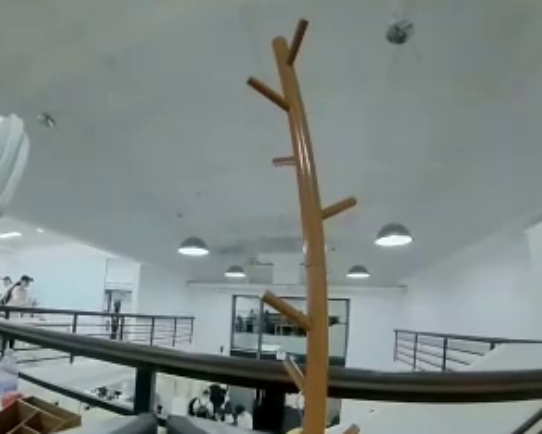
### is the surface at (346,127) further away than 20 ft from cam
No

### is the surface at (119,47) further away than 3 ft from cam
Yes

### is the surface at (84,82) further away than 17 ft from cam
No

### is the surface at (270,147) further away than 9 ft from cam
Yes

